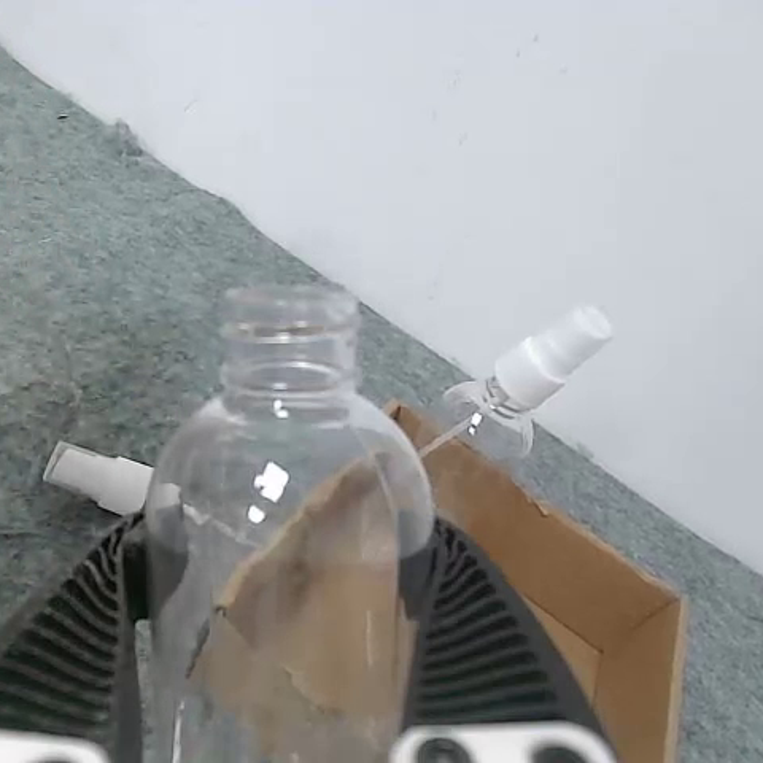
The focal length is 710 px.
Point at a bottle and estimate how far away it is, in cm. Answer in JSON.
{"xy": [291, 509], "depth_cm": 11.0}
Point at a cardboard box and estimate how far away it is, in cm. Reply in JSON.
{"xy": [609, 615], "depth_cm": 32.7}
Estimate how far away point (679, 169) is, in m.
0.38
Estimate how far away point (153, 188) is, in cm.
49.9
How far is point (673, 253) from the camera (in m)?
0.39
